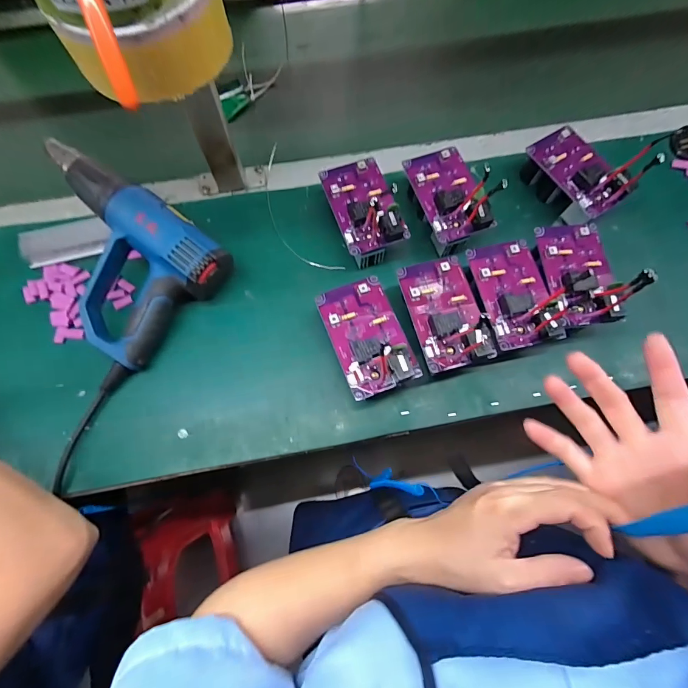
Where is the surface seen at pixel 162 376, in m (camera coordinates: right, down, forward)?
(-0.237, 0.042, 0.474)

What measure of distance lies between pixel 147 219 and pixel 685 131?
31.54 inches

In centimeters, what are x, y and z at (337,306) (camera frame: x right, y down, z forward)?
(-0.9, -4.7, 44.6)

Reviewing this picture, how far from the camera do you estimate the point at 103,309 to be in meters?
0.483

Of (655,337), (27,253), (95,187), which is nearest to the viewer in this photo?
(655,337)

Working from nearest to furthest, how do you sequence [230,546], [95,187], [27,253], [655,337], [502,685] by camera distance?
[502,685]
[655,337]
[95,187]
[27,253]
[230,546]

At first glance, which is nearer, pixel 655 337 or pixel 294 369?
pixel 655 337

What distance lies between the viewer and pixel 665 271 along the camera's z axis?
0.519 metres

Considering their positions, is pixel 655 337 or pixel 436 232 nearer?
pixel 655 337

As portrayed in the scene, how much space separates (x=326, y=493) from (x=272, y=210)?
0.951 m

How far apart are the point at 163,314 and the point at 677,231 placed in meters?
0.743

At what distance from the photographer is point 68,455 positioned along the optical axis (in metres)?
0.434

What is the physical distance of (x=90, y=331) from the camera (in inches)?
17.81

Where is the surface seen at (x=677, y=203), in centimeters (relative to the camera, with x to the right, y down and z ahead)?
(50.4, -21.3, 54.8)

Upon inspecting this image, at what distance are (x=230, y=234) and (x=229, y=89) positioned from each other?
303 millimetres

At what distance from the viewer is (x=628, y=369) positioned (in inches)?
18.77

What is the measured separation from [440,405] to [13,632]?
0.457 meters

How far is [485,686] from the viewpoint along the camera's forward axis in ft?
0.539

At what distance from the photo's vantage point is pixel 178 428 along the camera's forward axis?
1.493 feet

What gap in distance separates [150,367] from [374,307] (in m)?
0.299

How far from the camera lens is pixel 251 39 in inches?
25.82

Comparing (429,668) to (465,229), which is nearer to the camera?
(429,668)

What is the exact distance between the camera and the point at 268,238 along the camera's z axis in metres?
0.539
